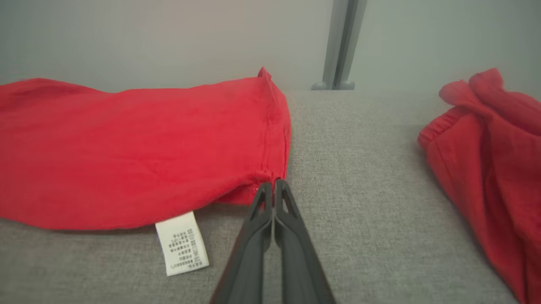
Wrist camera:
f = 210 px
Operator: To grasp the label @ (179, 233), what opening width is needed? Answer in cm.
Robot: 2.5
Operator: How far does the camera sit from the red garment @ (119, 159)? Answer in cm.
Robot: 17.5
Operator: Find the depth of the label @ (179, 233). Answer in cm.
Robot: 12.7
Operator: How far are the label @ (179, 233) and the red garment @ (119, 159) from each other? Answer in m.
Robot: 0.099
